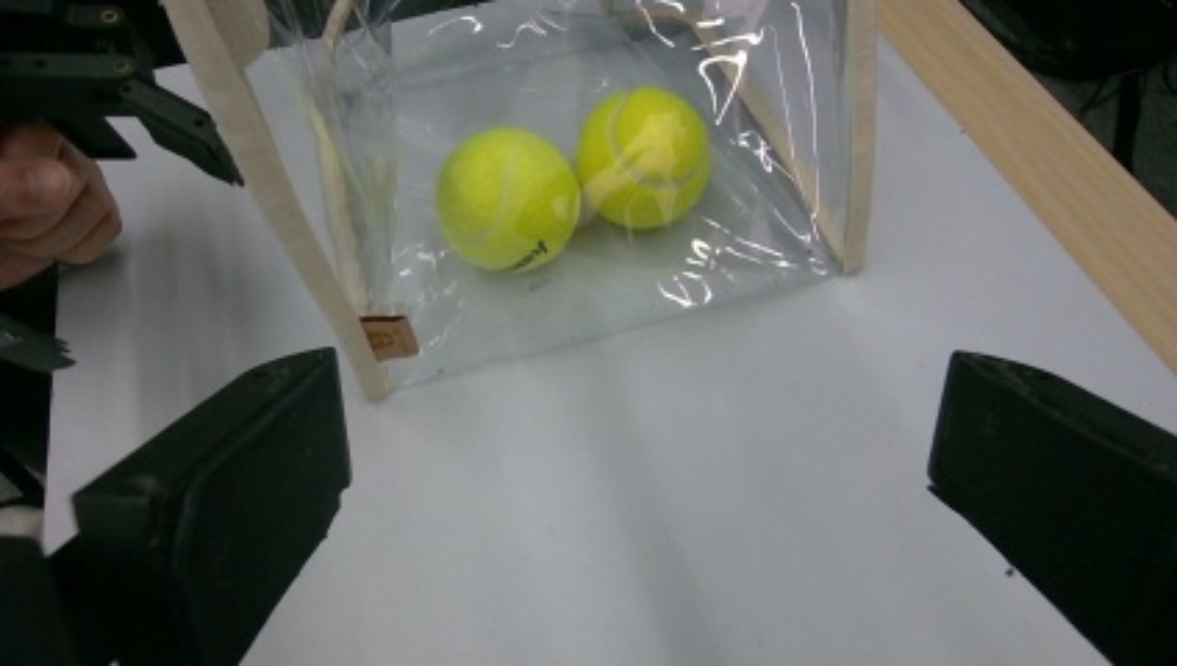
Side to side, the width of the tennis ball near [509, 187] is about 6.5 cm.
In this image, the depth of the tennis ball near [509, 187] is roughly 26.5 cm.
